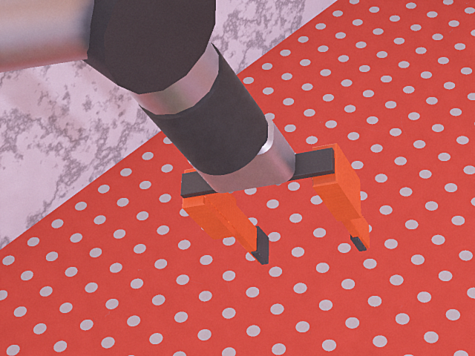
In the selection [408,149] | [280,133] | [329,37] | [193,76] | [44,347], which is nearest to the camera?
[193,76]

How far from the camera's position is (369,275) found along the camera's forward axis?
1063 mm

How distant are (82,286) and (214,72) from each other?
59.2 cm

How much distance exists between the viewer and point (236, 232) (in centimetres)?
73.4

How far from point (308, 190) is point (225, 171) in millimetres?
553

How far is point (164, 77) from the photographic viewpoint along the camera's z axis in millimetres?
514

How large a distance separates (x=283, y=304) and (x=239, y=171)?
431mm

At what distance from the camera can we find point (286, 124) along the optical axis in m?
1.25

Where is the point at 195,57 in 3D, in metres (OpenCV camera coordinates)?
(-0.022, -0.062, 0.522)

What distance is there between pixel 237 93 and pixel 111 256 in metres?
0.58

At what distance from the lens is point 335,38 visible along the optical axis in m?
1.36

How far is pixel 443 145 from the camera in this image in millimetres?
1187

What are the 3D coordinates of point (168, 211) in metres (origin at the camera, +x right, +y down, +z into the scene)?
(-0.080, 0.038, 1.168)

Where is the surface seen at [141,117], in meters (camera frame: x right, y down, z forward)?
(-0.118, -0.074, 1.233)

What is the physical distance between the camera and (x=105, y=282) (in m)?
1.10

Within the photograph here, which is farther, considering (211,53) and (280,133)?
(280,133)

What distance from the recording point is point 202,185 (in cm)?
68.5

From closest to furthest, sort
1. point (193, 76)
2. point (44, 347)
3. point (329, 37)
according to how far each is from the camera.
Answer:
point (193, 76)
point (44, 347)
point (329, 37)

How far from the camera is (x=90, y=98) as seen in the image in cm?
115.6

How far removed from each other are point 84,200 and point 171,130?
63.7cm

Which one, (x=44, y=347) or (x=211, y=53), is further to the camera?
(x=44, y=347)

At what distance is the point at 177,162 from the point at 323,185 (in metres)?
0.58

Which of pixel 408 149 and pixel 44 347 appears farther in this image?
pixel 408 149
